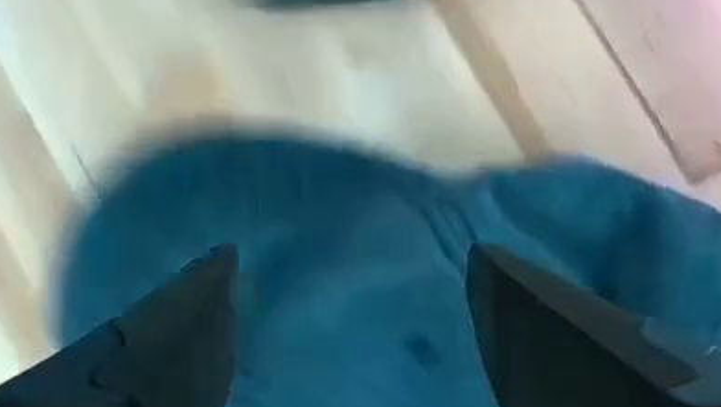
**I'd like the distance from the camera to point (525, 76). Report lengths in cm. Digits only.**
22.8

**What's the distance from my viewpoint to point (561, 61) in cm? Digits only.**
22.5

**Report the depth value at point (278, 37). Report lengths in cm. Digits only.**
24.1

**Could you tell me how far apart point (46, 223) and point (201, 162) really are in cm? Digits only.**
9.6

